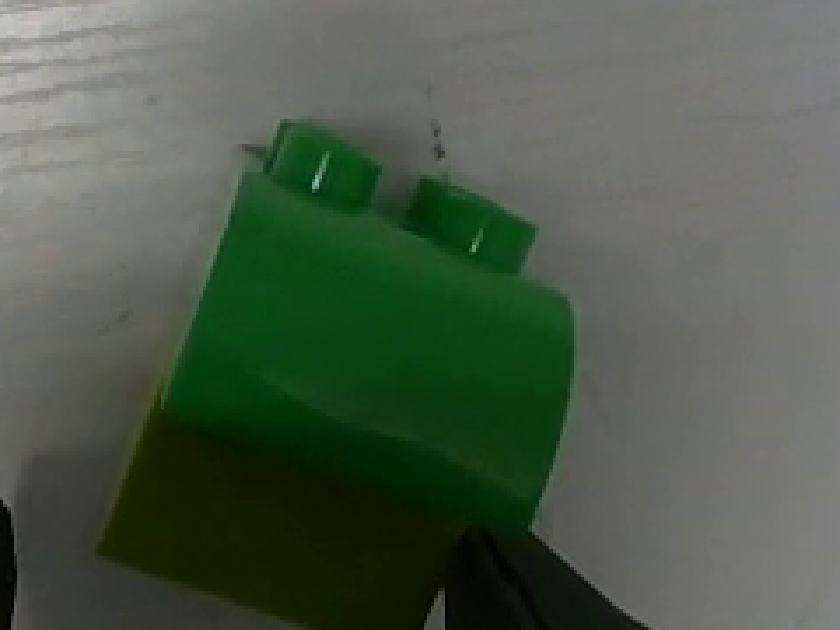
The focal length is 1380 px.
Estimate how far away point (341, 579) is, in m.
0.13
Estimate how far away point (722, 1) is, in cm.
15.1
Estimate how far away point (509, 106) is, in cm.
15.2
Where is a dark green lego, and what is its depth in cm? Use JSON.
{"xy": [365, 397], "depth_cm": 11.5}
